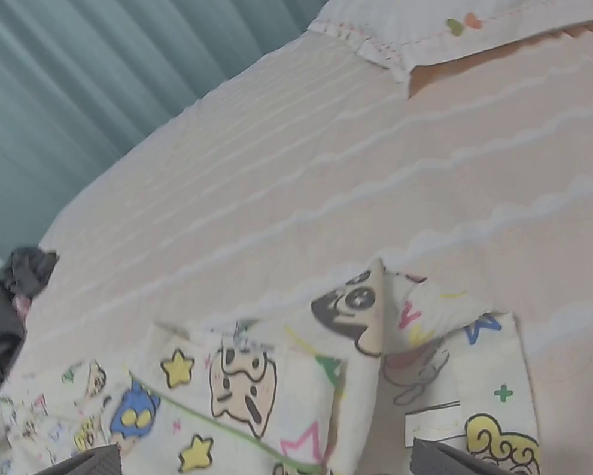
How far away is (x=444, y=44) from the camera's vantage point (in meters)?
0.319

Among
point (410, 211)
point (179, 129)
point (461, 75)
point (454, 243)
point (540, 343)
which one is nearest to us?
point (540, 343)

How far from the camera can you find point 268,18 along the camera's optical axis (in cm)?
129.3

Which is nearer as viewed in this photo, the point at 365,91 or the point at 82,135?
the point at 365,91

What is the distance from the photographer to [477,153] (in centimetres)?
22.9

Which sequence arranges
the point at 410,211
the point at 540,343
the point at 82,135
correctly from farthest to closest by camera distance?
the point at 82,135, the point at 410,211, the point at 540,343

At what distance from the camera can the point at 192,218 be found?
0.391 m

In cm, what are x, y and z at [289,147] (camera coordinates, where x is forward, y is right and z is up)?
(39.1, -0.8, 11.4)

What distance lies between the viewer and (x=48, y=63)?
121.3 centimetres

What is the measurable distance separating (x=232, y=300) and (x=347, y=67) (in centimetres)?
45.5

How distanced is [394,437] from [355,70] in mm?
510

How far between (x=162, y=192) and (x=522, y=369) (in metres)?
0.570

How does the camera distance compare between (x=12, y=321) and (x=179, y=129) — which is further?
(x=179, y=129)

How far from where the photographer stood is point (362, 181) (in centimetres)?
27.0

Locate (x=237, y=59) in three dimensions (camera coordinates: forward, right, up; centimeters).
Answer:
(139.5, -25.7, 85.8)

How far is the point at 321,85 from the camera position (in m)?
0.508

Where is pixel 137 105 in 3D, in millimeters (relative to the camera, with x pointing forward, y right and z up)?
(1454, -794, 714)

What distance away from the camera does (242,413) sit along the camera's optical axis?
124mm

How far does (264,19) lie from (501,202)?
149.4 centimetres

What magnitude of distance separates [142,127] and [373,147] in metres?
1.603

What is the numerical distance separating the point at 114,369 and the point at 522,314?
0.319 meters

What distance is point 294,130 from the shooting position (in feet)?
1.394
